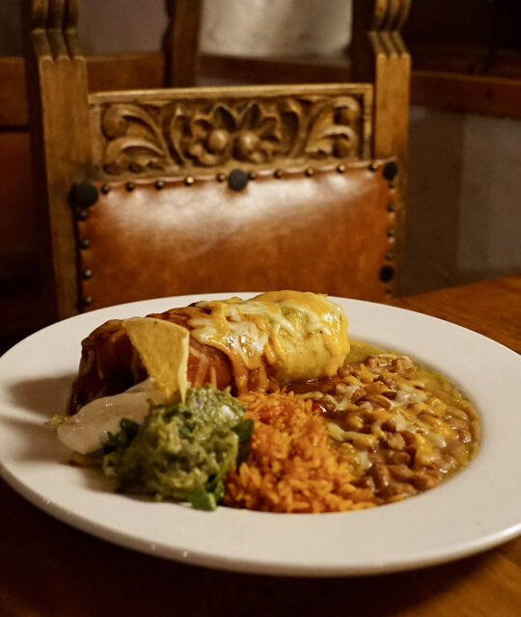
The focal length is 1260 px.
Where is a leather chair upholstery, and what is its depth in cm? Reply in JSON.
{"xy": [240, 233], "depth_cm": 147.2}
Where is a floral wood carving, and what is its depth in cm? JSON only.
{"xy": [228, 132], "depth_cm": 143.3}
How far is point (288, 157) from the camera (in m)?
1.487
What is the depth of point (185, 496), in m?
0.817
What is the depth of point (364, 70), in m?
1.538
